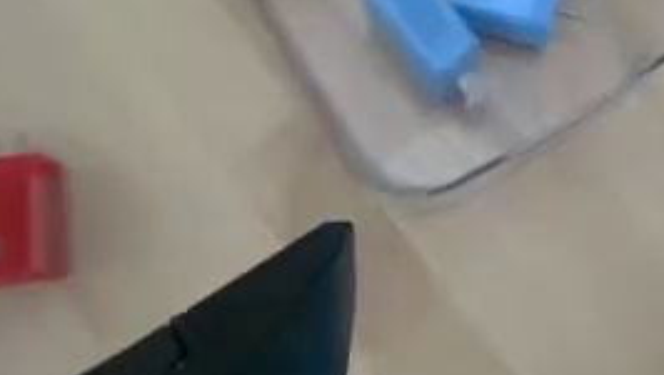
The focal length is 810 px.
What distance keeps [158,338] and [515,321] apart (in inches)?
12.70

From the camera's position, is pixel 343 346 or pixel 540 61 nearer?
pixel 343 346

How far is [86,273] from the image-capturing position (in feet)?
1.34

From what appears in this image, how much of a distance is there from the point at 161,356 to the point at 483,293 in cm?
32.4

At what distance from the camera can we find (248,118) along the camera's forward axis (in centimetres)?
41.5

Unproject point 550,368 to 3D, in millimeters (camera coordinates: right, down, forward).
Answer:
(102, 84, 372)

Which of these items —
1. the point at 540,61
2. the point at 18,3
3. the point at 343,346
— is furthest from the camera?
the point at 18,3

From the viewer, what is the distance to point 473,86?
0.40 m

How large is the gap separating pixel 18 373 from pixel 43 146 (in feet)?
0.35

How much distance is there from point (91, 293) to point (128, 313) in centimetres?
2.0

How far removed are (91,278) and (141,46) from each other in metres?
0.12

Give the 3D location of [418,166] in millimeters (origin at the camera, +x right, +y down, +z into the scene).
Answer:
(44, -11, 399)

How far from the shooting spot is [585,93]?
0.40m

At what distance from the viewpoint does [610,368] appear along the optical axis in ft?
1.21

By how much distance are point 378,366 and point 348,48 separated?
0.16m

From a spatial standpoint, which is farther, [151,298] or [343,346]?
[151,298]

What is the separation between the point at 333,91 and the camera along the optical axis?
0.41 metres

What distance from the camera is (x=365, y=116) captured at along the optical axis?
407 mm

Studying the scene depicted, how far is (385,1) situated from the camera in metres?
0.37

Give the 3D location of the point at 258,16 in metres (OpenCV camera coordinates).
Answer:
(-0.036, -0.089, 0.425)

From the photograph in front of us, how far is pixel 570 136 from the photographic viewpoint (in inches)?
15.43

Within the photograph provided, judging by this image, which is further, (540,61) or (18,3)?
(18,3)

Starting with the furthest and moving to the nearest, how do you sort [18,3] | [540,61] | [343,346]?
1. [18,3]
2. [540,61]
3. [343,346]
